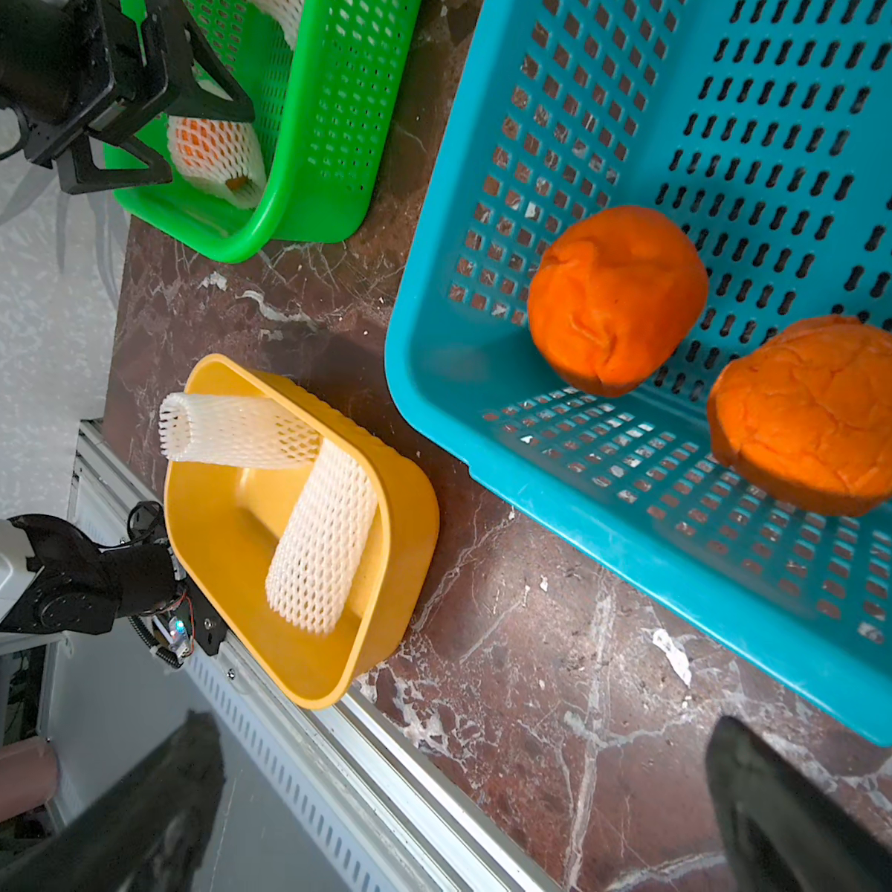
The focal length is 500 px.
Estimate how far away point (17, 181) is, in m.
0.565
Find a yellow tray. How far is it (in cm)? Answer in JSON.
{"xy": [230, 506], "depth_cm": 45.2}
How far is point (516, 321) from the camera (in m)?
0.248
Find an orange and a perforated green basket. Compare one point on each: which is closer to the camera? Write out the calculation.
Orange: at (621, 280), depth: about 19.2 cm
Perforated green basket: at (323, 91), depth: about 28.9 cm
Depths: 19.2 < 28.9
Answer: orange
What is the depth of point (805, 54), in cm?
21.4
